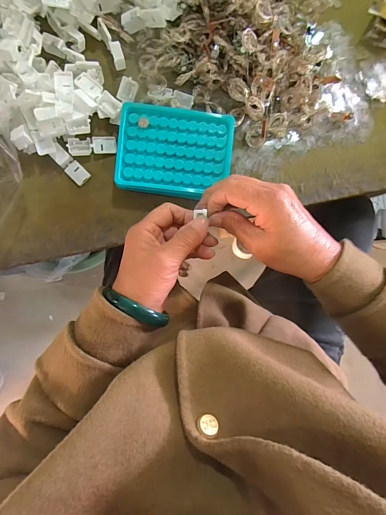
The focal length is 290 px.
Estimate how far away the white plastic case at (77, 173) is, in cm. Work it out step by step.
Edges: (68, 164), (86, 182)
Physical span ≈ 3.1 cm
Apparent span = √((86 - 68)² + (182 - 164)²) = 25 px
Distance = focal length · physical span / apparent span = 290 · 3.1 / 25 = 36.0 cm
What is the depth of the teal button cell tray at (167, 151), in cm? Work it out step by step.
Edges: (116, 145), (231, 160)
Physical span ≈ 13.7 cm
Apparent span = √((231 - 116)² + (160 - 145)²) = 116 px
Distance = focal length · physical span / apparent span = 290 · 13.7 / 116 = 34.2 cm
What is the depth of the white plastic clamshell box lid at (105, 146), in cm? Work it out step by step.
Edges: (92, 145), (116, 145)
Physical span ≈ 3.0 cm
Apparent span = 116 - 92 = 24 px
Distance = focal length · physical span / apparent span = 290 · 3.0 / 24 = 36.2 cm
